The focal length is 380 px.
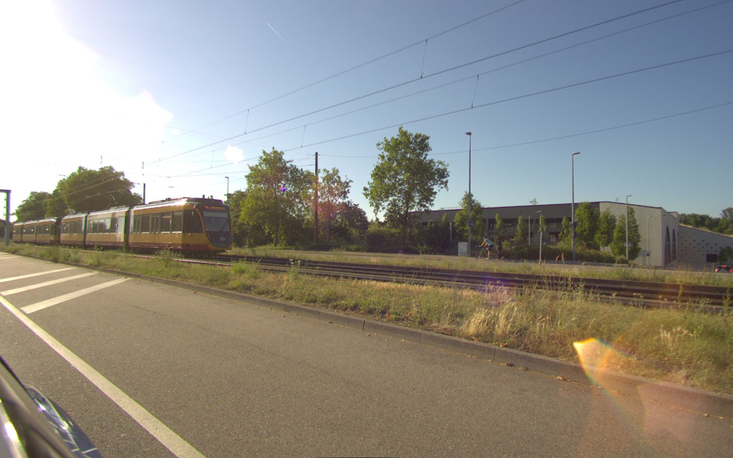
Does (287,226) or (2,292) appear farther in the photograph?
(287,226)

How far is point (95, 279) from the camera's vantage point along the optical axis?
13.1 metres

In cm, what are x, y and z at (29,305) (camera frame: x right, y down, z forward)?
(-708, 162, 815)

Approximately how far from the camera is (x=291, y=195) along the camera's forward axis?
5214cm

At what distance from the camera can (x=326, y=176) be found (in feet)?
138

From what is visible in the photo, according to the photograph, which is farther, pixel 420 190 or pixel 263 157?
pixel 263 157

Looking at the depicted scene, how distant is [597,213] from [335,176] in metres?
26.3

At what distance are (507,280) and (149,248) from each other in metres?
24.7

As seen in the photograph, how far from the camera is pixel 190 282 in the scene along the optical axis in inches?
411

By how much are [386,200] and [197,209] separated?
18.3 metres

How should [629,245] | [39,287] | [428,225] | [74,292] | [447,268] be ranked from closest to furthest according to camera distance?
[74,292], [39,287], [447,268], [428,225], [629,245]

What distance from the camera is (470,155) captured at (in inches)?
1266

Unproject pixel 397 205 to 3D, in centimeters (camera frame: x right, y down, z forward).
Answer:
(362, -210, 3709)

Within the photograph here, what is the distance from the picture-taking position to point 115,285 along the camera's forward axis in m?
11.3

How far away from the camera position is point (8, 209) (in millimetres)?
40449

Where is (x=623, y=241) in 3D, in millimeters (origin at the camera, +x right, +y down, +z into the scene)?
(34181, 1750, 49531)

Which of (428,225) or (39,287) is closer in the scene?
(39,287)

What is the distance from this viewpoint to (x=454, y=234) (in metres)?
34.5

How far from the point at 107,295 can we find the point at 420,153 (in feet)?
95.2

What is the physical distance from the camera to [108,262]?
17.8 meters

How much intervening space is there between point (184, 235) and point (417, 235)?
25927 mm

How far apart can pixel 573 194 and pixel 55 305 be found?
34106mm

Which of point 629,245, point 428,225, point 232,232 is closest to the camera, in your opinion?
point 232,232
